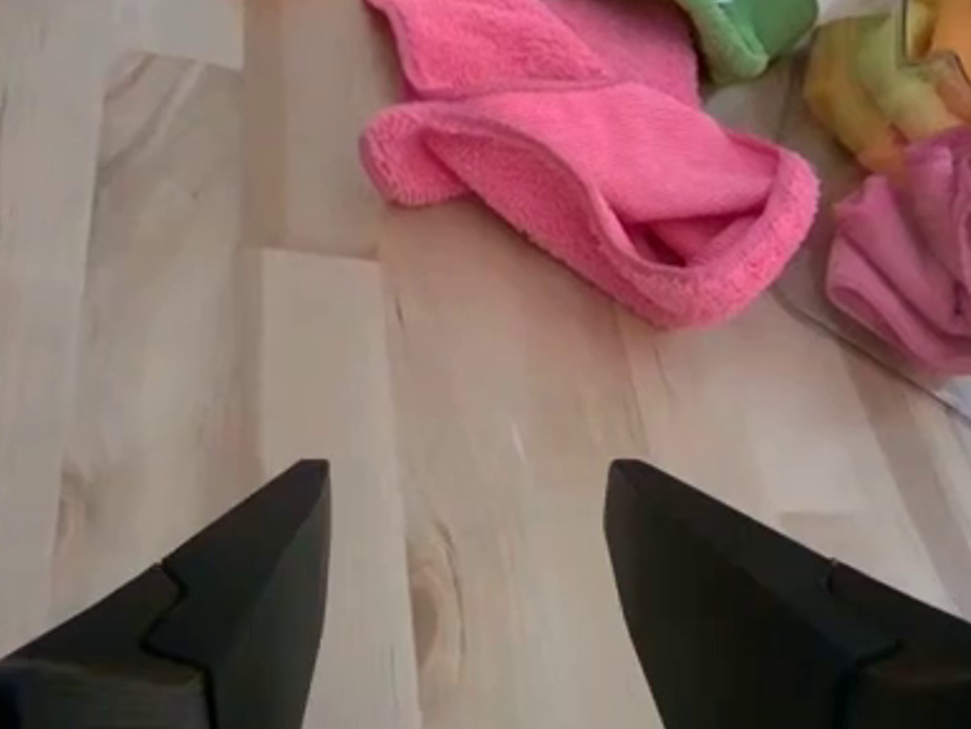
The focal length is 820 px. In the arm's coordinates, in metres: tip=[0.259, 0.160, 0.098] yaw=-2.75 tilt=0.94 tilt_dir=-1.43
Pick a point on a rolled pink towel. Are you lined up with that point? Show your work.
Rolled pink towel: at (939, 245)
Spot straight below the gripper: (295, 653)
Gap right in the image ≈ 0.245 m
Gap up in the image ≈ 0.167 m
Image right, in the arm's axes = (cos(yaw), sin(yaw)) = (cos(-2.75), sin(-2.75)) = (-0.924, -0.382)
Image up, in the arm's axes = (-sin(yaw), cos(yaw)) = (0.382, -0.924)
Move = gap right · image right + gap up · image up = 0.245 · (-0.924, -0.382) + 0.167 · (0.382, -0.924) = (-0.163, -0.248) m
New position = tip + move = (0.259, 0.160) + (-0.163, -0.248) = (0.096, -0.088) m
Distance to move = √((-0.163)² + (-0.248)²) = 0.297 m
Lined up (within 0.02 m)? 0.297 ≥ 0.02, so no
